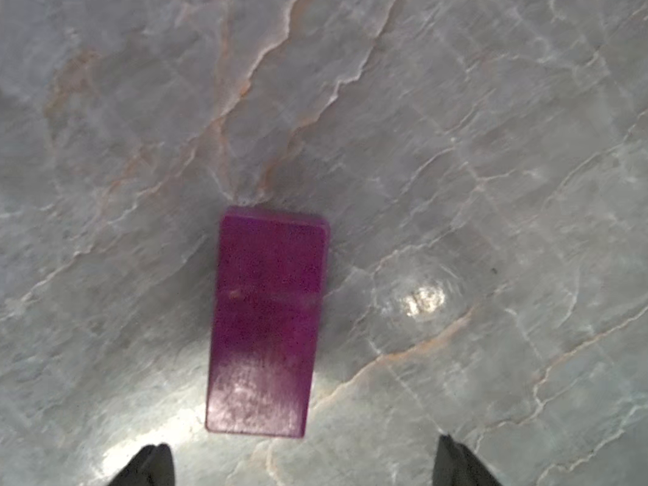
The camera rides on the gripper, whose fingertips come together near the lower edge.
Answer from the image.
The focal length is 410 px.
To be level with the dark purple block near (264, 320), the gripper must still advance one inch.
